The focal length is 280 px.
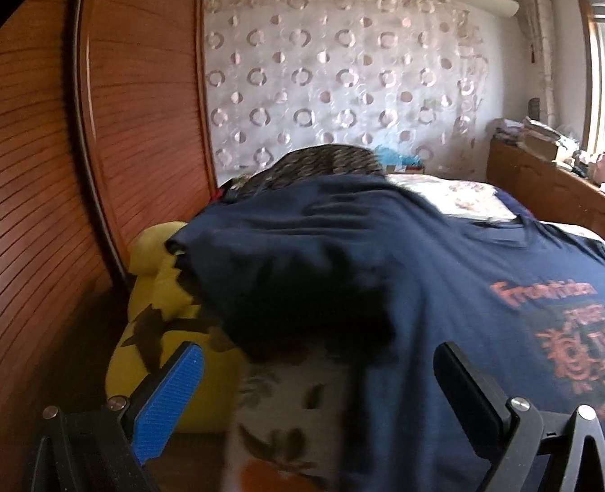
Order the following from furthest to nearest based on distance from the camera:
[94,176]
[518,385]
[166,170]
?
[166,170] → [94,176] → [518,385]

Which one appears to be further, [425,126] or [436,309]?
[425,126]

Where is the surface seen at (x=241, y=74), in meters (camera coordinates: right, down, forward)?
(-0.442, -1.220, 1.671)

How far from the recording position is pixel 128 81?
0.510 metres

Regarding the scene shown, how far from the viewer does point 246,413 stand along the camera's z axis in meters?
0.145

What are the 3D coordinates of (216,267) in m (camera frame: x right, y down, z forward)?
(-0.052, 0.012, 0.161)

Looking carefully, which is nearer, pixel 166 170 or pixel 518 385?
pixel 518 385

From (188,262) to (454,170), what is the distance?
7.458 feet

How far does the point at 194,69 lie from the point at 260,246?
1.040 m

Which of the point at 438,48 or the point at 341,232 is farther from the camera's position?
the point at 438,48

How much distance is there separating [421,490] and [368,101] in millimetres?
2069

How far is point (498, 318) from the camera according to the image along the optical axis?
0.196 meters

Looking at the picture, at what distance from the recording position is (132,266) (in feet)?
1.368

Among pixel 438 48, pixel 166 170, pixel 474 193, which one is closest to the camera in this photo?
pixel 166 170

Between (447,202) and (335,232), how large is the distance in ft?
3.471

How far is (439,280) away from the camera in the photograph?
20.2 centimetres

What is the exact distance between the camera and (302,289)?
16.2 centimetres

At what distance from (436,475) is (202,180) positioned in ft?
3.738

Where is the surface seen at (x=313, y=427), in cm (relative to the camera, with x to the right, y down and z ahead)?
(0.5, 10.4, 13.6)

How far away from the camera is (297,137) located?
6.253 feet

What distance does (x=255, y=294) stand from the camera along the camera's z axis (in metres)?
0.161

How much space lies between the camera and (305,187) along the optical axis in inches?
11.23

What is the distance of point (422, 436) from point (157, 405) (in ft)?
0.425
